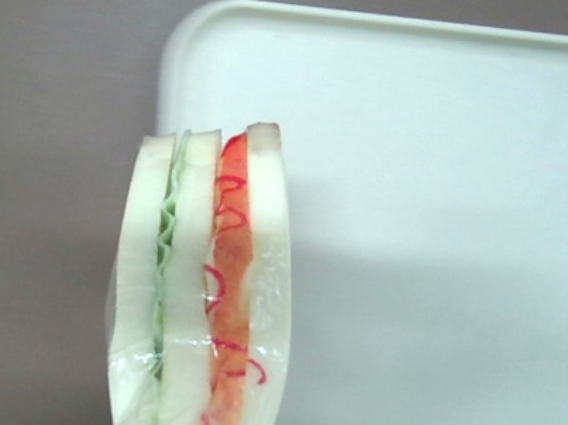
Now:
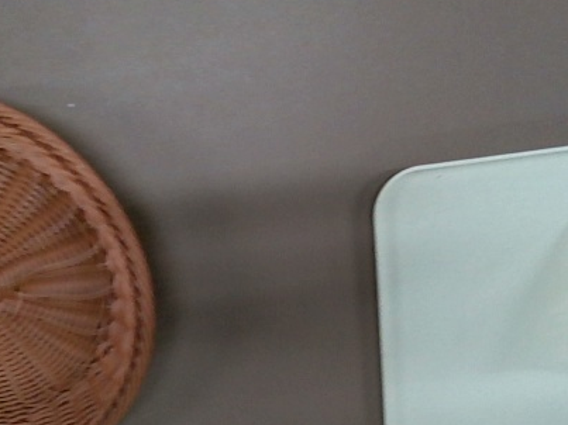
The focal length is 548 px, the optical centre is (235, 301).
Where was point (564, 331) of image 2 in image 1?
[434, 336]
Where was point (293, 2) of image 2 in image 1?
out of view
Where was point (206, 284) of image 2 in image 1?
out of view
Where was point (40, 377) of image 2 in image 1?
out of view
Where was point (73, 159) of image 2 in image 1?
out of view
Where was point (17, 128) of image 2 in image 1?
out of view
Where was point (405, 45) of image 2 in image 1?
out of view
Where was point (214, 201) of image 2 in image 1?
out of view
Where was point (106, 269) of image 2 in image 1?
out of view
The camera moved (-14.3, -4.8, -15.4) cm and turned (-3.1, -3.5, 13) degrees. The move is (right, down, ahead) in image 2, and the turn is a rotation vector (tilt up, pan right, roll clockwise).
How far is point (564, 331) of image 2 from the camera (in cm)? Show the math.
Match in image 1: (434, 336)
Lens distortion: small
Without the rotation = (434, 336) rotated by (3.1, 3.5, -13) degrees = (472, 256)
Parallax in x = 472 - 564 = -92 px
Pixels from centre = 472 - 235 = 237 px
Depth = (focal length · move right - pixels from centre · move ahead) / parallax = (548 · (-14.3) - 237 · (-15.4)) / (-92) = (-7836.4 - (-3649.8)) / (-92) = -4186.6 / (-92) = 45.5 cm
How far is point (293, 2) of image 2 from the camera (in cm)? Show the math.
Match in image 1: out of view, so can't triangulate
Estimated depth ≈ 36.6 cm
